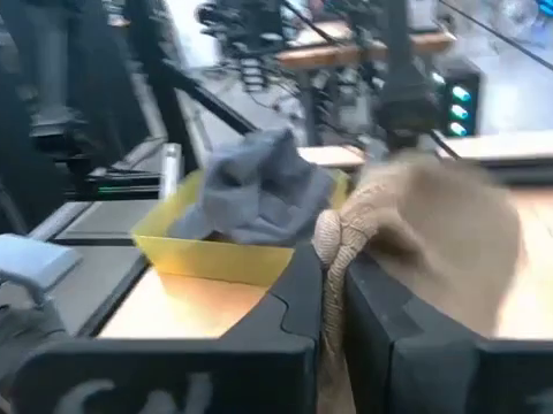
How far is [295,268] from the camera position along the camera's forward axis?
0.09 m

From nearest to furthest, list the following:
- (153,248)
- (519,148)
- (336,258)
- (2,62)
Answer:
(336,258)
(153,248)
(519,148)
(2,62)

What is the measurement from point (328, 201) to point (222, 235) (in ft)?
0.47

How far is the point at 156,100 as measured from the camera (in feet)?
1.94

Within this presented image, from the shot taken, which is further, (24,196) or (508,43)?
(508,43)

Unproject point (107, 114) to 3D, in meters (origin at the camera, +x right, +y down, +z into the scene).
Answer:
(-1.273, -0.702, 2.877)

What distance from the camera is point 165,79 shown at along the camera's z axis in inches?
22.51

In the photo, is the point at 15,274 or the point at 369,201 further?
the point at 15,274

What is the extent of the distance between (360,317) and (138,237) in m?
0.44

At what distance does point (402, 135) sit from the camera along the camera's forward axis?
1.704ft

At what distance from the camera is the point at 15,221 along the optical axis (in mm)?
2364

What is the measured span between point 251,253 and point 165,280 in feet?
0.52

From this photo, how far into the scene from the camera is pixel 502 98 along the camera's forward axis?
296.0 centimetres

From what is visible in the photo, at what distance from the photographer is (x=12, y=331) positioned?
75.3 centimetres

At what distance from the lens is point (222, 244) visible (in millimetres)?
435

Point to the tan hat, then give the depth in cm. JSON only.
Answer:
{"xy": [330, 235], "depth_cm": 9.6}

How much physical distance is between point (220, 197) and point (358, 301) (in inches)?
12.92

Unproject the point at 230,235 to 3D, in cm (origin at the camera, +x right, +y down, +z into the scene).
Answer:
(-4.8, 3.0, 40.7)
